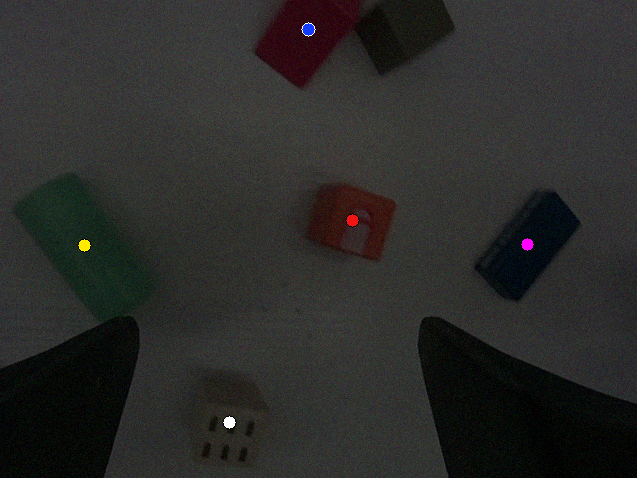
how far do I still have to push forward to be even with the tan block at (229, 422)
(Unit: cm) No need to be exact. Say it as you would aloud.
One centimetre
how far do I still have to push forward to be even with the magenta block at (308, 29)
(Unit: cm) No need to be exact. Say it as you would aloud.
Thirteen centimetres
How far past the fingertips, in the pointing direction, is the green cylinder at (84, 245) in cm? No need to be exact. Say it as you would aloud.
Five centimetres
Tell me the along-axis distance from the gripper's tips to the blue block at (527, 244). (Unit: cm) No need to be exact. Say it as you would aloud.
Ten centimetres
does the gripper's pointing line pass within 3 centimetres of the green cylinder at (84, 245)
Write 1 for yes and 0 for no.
0
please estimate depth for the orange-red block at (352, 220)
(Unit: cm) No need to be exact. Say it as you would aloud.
Twenty-one centimetres
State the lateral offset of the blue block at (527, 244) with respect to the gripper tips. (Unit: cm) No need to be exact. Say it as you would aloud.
Right: fourteen centimetres
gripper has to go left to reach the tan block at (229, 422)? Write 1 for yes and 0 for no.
1
